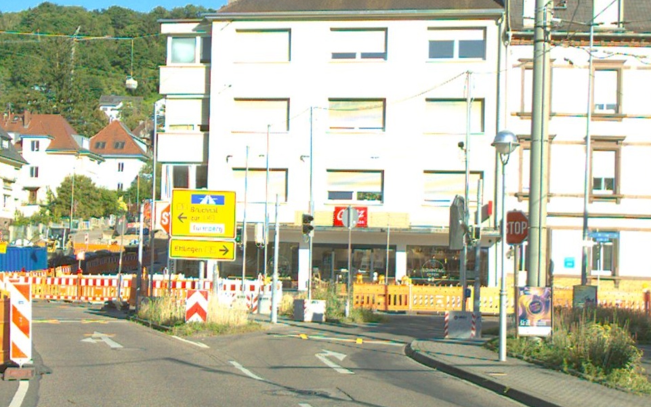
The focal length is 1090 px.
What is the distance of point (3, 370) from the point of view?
15.3 m

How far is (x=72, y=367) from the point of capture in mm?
16640

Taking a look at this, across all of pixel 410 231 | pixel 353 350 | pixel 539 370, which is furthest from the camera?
pixel 410 231

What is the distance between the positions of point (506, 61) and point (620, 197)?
7.32 m

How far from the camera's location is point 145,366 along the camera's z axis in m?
17.0

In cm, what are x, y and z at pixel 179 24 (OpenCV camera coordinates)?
(-670, -785, 5012)

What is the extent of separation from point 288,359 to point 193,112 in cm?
3187

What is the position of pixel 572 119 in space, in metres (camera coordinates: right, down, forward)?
(10.50, -3.39, 48.17)

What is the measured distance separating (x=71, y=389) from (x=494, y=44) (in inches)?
1456

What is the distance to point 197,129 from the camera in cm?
5005

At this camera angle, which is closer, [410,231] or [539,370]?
[539,370]

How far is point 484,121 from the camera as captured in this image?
1888 inches

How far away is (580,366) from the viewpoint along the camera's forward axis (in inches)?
670

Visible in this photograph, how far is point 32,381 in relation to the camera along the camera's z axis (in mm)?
14780

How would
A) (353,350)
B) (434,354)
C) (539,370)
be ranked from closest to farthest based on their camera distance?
1. (539,370)
2. (434,354)
3. (353,350)

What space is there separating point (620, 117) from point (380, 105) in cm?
1012

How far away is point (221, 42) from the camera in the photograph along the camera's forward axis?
4922 centimetres

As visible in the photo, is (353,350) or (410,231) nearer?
(353,350)

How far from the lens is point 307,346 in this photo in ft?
72.9

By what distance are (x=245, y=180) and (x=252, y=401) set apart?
3656cm

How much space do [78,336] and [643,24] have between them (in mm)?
32795

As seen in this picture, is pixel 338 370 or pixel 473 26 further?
pixel 473 26

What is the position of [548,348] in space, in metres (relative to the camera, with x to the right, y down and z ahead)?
(3.77, 2.36, 18.97)
